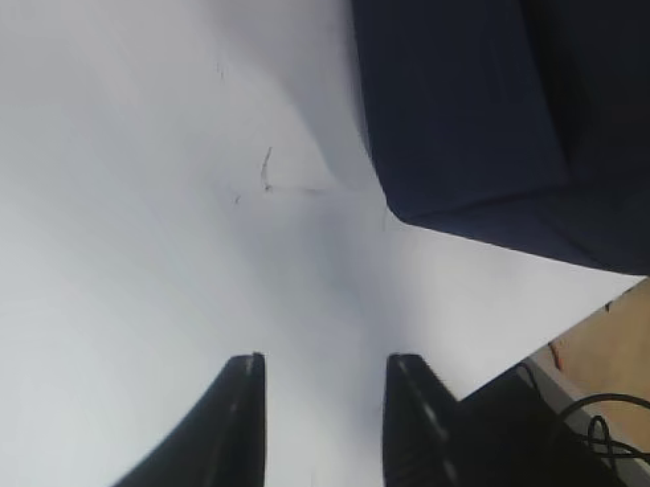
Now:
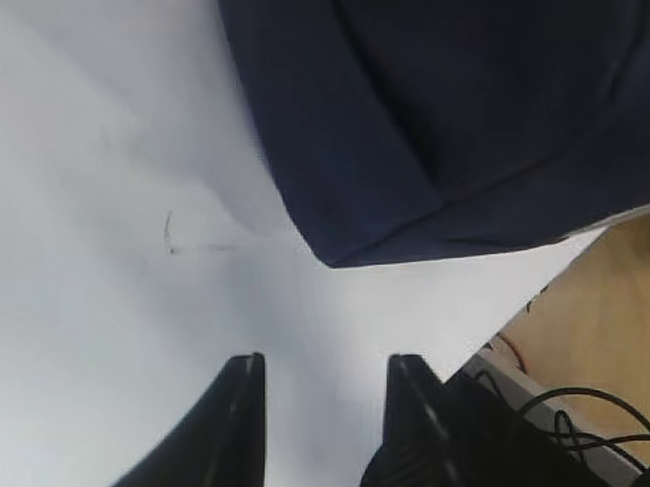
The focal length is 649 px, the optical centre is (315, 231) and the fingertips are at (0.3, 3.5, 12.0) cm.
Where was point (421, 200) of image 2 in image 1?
[545, 173]
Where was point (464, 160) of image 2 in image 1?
[604, 141]
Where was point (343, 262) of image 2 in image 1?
[417, 220]
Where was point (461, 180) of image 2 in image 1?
[597, 162]
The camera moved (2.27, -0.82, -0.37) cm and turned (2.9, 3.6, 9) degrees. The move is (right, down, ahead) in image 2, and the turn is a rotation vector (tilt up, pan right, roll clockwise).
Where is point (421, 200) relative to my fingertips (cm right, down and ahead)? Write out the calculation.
In image 1: (545, 173)
Lens distortion: small
Without the rotation = (545, 173) rotated by (-2.9, -3.6, -9) degrees = (490, 175)
Disparity in x = 490 − 421 = 69 px
Pixels from centre = 490 − 315 = 175 px
Depth = (focal length × move right − pixels from centre × move ahead) / disparity = (649 × 2.27 − 175 × (-0.37)) / 69 = (1473.23 − (-64.75)) / 69 = 1537.98 / 69 = 22.3 cm
Right of the camera = (x − centre x) × depth / focal length = (421 − 315) × 22.3 / 649 = 3.6 cm
Down from the camera = (y − centre y) × depth / focal length = (200 − 231) × 22.3 / 649 = -1.1 cm
Offset = (right, down, depth) − fingertips = (3.6, -1.1, 22.3) − (0.3, 3.5, 12.0) = (3.3, -4.6, 10.3) cm
If I closed now, would that point be between the fingertips? no
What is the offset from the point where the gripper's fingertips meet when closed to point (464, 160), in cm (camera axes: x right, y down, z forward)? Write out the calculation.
In image 1: (604, 141)
Lens distortion: small
Without the rotation = (604, 141) rotated by (-2.9, -3.6, -9) degrees = (540, 136)
Disparity in x = 540 − 464 = 76 px
Pixels from centre = 540 − 315 = 225 px
Depth = (focal length × move right − pixels from centre × move ahead) / disparity = (649 × 2.27 − 225 × (-0.37)) / 76 = (1473.23 − (-83.25)) / 76 = 1556.48 / 76 = 20.5 cm
Right of the camera = (x − centre x) × depth / focal length = (464 − 315) × 20.5 / 649 = 4.7 cm
Down from the camera = (y − centre y) × depth / focal length = (160 − 231) × 20.5 / 649 = -2.2 cm
Offset = (right, down, depth) − fingertips = (4.7, -2.2, 20.5) − (0.3, 3.5, 12.0) = (4.4, -5.7, 8.5) cm
If I closed now, would that point be between the fingertips? no
